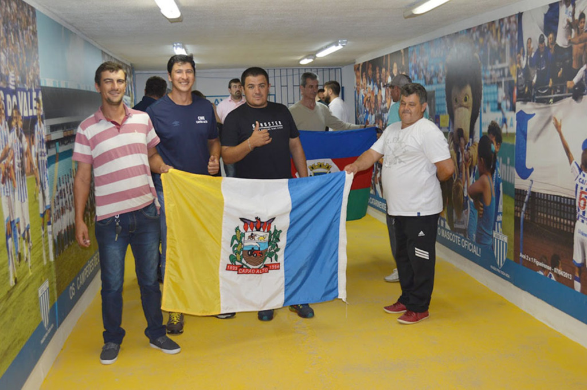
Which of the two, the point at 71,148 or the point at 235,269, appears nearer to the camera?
the point at 235,269

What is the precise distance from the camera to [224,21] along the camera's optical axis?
564 centimetres

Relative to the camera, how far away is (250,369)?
3.75 m

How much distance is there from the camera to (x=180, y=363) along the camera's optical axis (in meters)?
3.86

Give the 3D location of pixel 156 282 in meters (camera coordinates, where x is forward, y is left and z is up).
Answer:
(4.00, 0.93, -0.59)

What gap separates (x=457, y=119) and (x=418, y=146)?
1.98 metres

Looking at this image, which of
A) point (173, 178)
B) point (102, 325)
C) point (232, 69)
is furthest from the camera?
point (232, 69)

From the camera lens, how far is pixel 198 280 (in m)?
4.05

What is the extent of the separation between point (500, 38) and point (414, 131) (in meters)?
1.51

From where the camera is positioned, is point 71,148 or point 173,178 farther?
point 71,148

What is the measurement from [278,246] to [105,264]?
1175 mm

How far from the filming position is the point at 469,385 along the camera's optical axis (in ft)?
11.3

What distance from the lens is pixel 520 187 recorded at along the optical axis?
4777 mm

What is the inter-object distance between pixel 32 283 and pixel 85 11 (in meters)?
2.36

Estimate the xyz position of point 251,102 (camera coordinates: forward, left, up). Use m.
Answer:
(4.38, 0.31, 0.69)

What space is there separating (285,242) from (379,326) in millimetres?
998

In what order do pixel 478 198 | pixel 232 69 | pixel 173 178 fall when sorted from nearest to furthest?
pixel 173 178 → pixel 478 198 → pixel 232 69

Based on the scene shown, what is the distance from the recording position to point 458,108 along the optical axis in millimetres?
6020

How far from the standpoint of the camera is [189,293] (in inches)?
159

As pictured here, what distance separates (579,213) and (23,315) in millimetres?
3560

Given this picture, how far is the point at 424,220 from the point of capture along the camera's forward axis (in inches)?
172

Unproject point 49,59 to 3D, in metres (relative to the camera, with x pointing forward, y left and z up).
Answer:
(4.48, 1.86, 1.03)

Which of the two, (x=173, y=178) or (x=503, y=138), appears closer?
(x=173, y=178)
